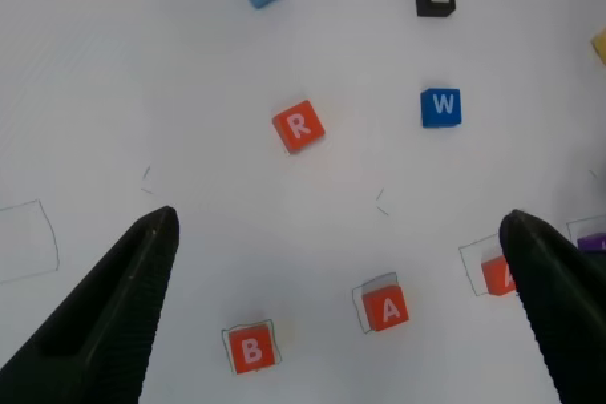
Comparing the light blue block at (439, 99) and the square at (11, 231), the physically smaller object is the light blue block.
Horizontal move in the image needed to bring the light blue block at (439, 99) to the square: left.
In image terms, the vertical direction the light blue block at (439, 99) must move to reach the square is down.
